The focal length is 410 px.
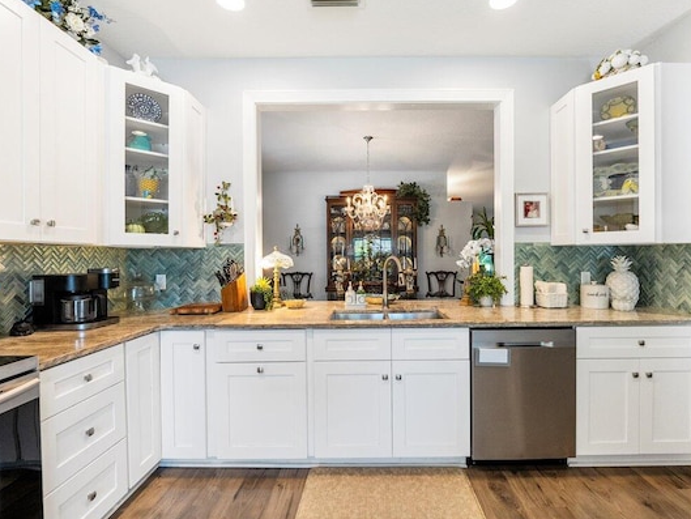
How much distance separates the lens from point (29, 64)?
1942 mm

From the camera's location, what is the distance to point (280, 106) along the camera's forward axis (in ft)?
10.4

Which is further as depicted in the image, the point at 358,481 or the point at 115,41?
the point at 115,41

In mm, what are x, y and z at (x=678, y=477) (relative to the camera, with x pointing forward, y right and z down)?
(2233, 1901, 1245)

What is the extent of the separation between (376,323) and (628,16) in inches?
96.7

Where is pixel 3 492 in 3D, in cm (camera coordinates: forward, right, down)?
(139, -110, 75)

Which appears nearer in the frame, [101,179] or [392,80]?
[101,179]

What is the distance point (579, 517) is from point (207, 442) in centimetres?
202

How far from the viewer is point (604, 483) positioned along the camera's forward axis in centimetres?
221

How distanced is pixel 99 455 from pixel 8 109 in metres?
1.55

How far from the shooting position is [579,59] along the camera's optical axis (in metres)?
2.98

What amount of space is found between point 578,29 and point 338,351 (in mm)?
2568

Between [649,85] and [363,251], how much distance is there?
4.57 meters

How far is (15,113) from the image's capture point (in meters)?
1.87

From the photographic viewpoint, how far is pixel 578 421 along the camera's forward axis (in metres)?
2.32

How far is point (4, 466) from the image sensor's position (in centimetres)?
141

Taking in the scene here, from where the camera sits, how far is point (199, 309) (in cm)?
277

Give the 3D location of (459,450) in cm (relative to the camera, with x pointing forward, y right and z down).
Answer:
(237, 67, 112)

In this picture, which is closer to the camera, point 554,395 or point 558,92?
point 554,395

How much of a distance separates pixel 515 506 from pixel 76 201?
2.75 meters

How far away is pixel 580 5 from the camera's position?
2.40m
